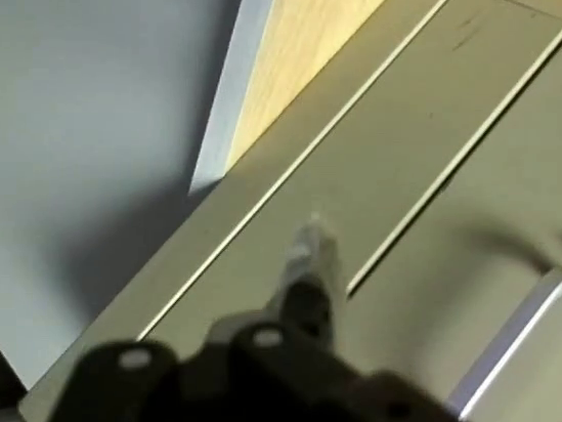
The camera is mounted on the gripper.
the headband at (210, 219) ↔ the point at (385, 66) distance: no headband visible
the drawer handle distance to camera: 0.310 metres
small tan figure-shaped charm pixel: no small tan figure-shaped charm in view
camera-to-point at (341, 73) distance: 0.478 metres
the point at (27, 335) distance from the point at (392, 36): 0.427 metres
